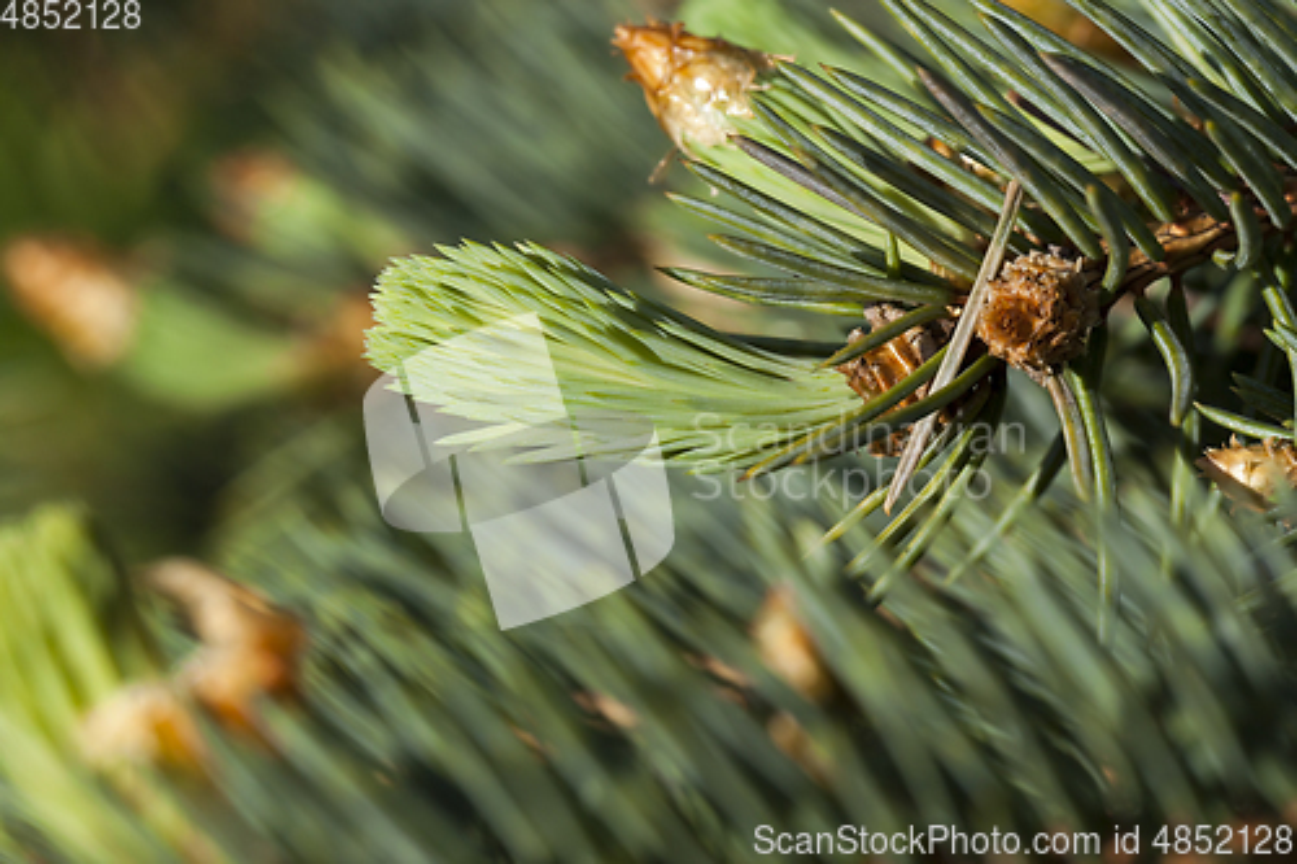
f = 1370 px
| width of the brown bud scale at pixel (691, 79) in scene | 0.9 centimeters |
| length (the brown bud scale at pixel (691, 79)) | 1.3 centimeters |
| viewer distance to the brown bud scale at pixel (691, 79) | 11.1 centimeters |
